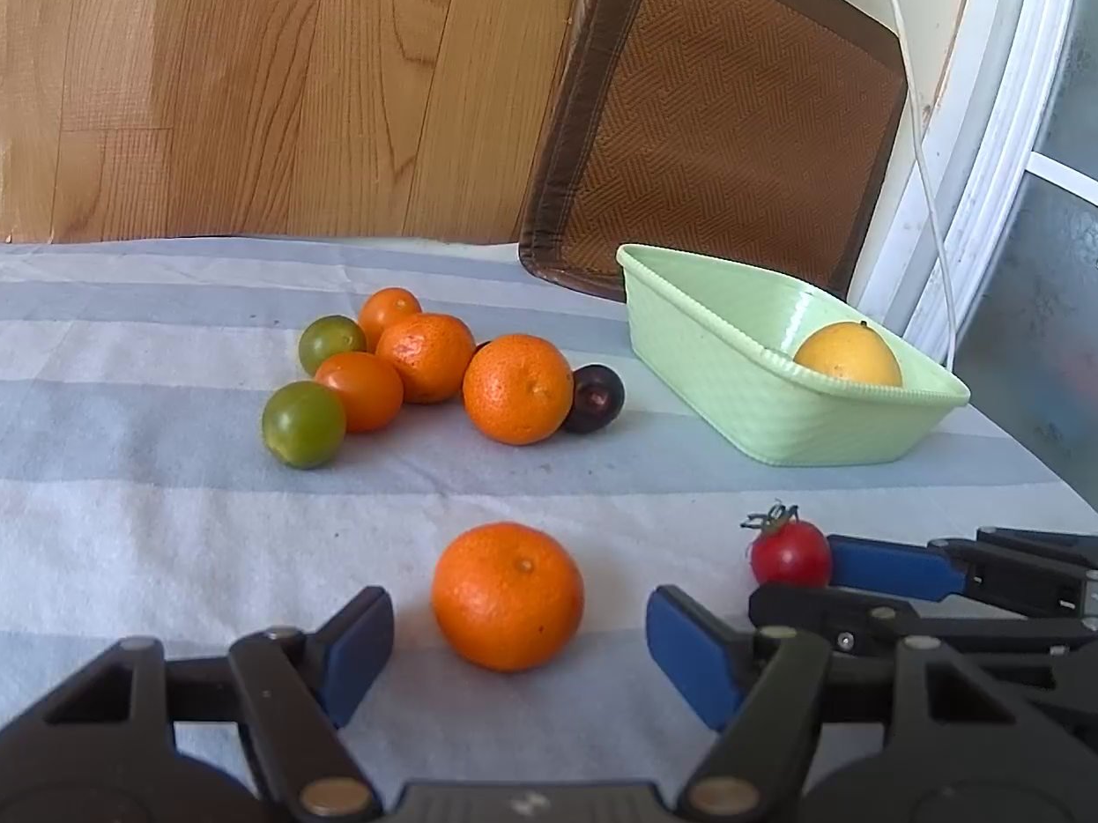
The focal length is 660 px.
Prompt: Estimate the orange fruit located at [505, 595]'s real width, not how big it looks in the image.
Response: Measured across, the orange fruit located at [505, 595] comes to 3.7 cm.

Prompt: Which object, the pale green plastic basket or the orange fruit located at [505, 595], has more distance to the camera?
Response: When the pale green plastic basket and the orange fruit located at [505, 595] are compared by camera distance, the farther is the pale green plastic basket.

